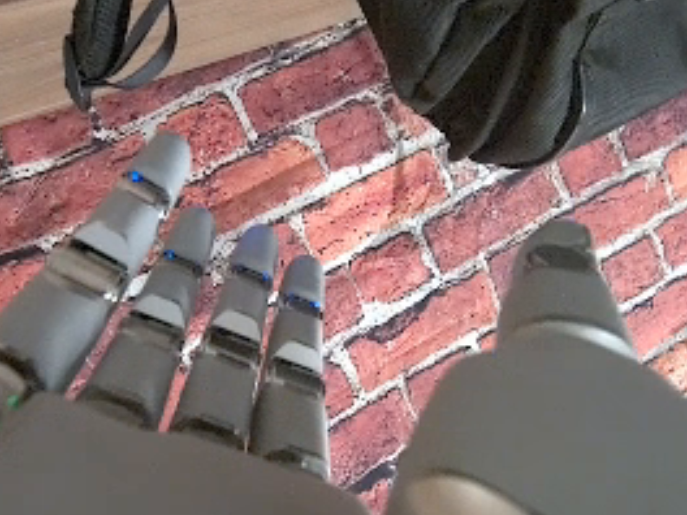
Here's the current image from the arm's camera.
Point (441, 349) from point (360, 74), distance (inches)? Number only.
11.6
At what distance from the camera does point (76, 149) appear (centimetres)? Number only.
54.0
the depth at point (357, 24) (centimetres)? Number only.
64.9
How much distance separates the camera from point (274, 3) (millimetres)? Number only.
517
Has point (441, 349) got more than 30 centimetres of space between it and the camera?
yep
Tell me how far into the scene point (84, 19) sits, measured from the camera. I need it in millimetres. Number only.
293
